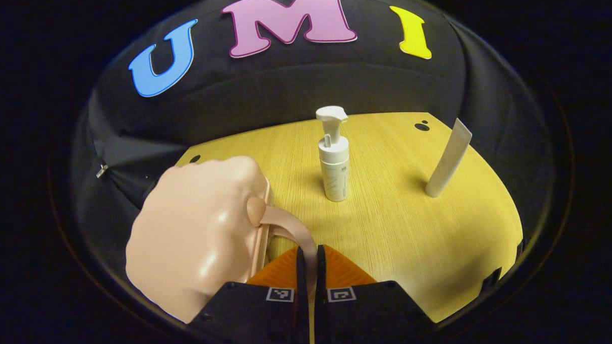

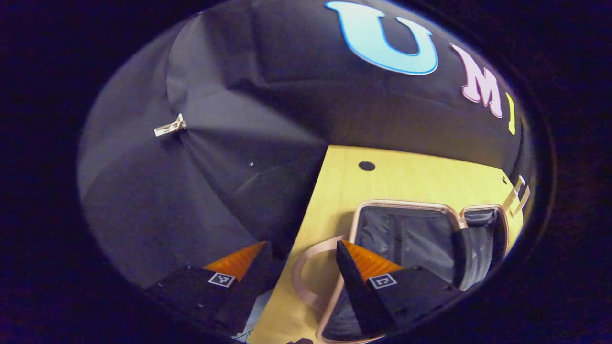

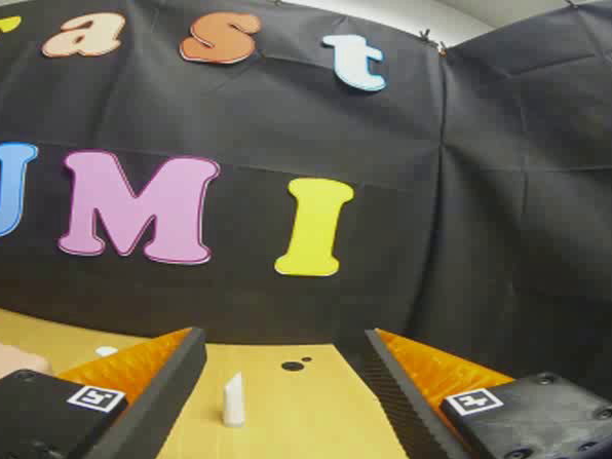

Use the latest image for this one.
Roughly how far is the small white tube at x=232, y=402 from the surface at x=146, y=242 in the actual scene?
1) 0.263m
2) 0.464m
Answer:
2
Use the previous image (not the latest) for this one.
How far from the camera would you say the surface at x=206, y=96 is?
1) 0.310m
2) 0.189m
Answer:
1
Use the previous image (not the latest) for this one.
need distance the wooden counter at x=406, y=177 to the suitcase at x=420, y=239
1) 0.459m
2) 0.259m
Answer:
2
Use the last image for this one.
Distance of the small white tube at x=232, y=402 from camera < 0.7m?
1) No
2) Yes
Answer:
2
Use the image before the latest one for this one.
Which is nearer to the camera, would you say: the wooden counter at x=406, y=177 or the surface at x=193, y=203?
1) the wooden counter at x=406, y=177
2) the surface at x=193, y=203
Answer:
2
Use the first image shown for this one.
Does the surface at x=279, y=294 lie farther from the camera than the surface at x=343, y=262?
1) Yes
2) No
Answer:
2
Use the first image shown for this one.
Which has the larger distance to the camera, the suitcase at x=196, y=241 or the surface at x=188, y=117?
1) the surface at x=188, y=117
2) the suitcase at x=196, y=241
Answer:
1
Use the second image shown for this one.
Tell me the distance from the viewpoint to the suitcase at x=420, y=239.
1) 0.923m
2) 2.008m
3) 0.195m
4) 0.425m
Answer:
3
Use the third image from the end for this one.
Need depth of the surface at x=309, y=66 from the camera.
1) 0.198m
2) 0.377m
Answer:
2
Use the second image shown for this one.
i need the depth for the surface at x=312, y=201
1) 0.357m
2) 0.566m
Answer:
1
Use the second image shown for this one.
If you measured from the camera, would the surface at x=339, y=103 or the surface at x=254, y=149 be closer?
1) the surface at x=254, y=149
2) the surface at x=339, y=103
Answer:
2
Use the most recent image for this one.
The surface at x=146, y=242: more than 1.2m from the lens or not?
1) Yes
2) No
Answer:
2
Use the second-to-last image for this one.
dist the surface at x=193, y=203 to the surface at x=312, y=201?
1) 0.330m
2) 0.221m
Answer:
1
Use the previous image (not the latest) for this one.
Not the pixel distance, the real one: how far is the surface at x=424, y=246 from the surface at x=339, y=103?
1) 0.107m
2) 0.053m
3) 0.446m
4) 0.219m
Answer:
3
